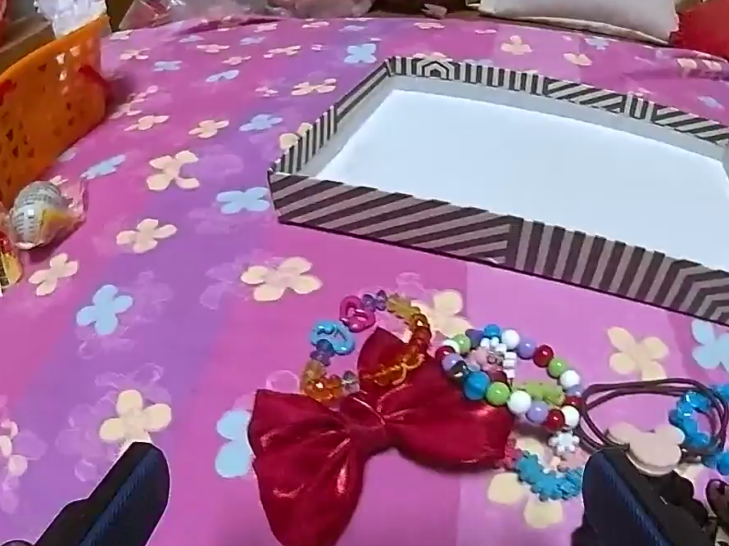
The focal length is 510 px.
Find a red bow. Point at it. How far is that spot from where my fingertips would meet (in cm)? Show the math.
Where the fingertips would meet: pixel (372, 448), depth ≈ 13.1 cm
Red bow: pixel (310, 451), depth ≈ 18.9 cm
Ahead = object depth - fingertip depth = 18.9 - 13.1 = 5.8 cm
Right of the fingertips ≈ -2.4 cm
Down from the fingertips ≈ 1.7 cm
Total distance = √(ahead² + right² + down²) = √(5.8² + (-2.4)² + 1.7²) = 6.5 cm
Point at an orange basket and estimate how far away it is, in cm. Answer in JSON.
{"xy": [1, 141], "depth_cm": 33.4}
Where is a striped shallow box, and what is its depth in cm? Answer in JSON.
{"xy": [565, 255], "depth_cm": 25.2}
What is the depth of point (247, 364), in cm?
24.2
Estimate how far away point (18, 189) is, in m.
0.377
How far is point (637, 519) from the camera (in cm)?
8.2
